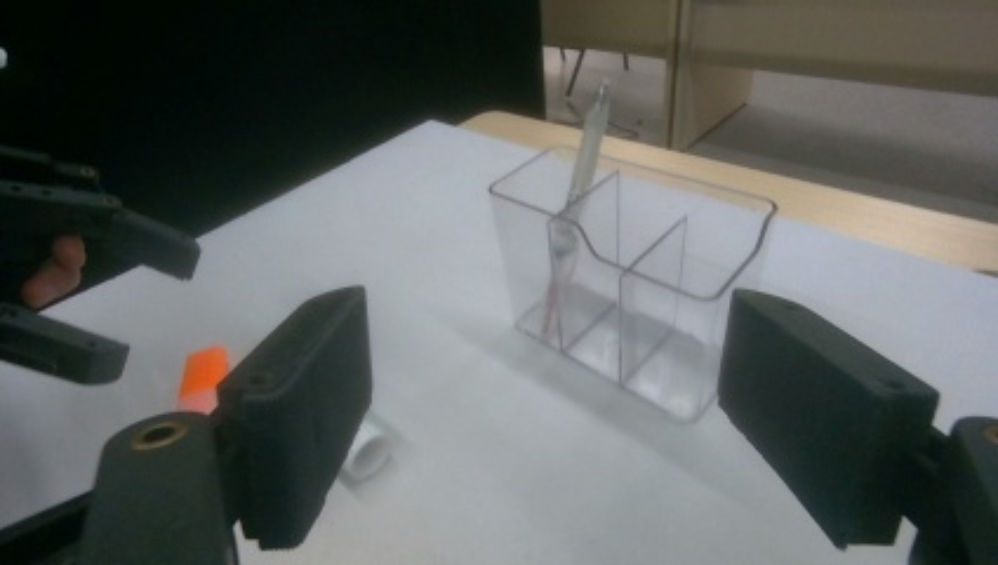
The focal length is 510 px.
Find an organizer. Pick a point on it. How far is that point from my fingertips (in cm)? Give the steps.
Where the fingertips would meet: pixel (538, 312), depth ≈ 11.2 cm
Organizer: pixel (591, 264), depth ≈ 24.2 cm
Ahead = object depth − fingertip depth = 24.2 − 11.2 = 13.0 cm
Right of the fingertips ≈ 3.5 cm
Down from the fingertips ≈ -1.5 cm
Straight-line distance = √(ahead² + right² + down²) = √(13.0² + 3.5² + (-1.5)²) = 13.5 cm
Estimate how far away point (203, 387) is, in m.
0.309
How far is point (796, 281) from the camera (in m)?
0.330
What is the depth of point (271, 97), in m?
1.150
